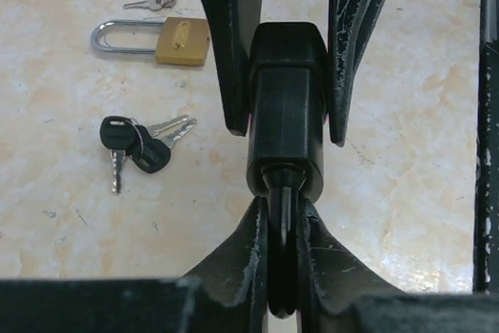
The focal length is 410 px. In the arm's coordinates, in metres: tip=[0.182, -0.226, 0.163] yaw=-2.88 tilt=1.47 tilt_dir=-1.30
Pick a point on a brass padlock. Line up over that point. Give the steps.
Brass padlock: pixel (183, 45)
Going straight down, the gripper lands at: (283, 209)
Error right in the picture: about -0.103 m
Error up in the picture: about 0.239 m
Picture right, in the arm's axes = (cos(yaw), sin(yaw)) = (cos(-2.88), sin(-2.88)) = (-0.966, -0.259)
Picture up, in the arm's axes = (-sin(yaw), cos(yaw)) = (0.259, -0.966)
Move = error right * picture right + error up * picture up = -0.103 * (-0.966, -0.259) + 0.239 * (0.259, -0.966) = (0.161, -0.204) m
Goal = tip + move = (0.182, -0.226) + (0.161, -0.204) = (0.343, -0.430) m
Length of the move = sqrt(0.161^2 + (-0.204)^2) = 0.260 m
Lined up before the move (within 0.02 m)? 0.260 >= 0.02, so no
